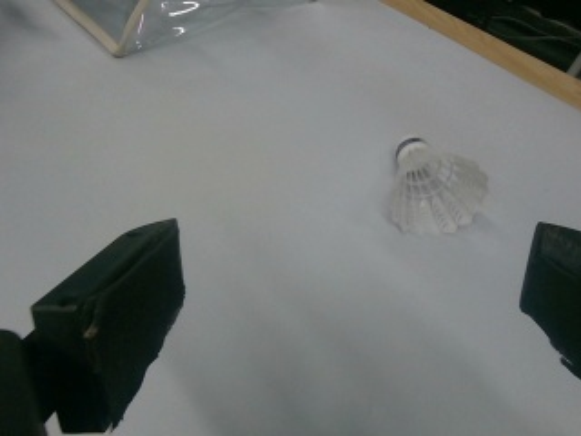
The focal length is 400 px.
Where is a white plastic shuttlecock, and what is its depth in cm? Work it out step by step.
Position in the image: (438, 189)
Edges: (395, 183), (485, 193)
Span in pixels = sqrt((485 - 395)^2 + (193 - 183)^2) = 91 px
Physical span: about 6.4 cm
Depth = focal length * physical span / span in pixels = 400 * 6.4 / 91 = 28.1 cm
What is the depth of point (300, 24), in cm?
42.7
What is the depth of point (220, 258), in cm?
24.4
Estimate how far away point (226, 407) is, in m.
0.19
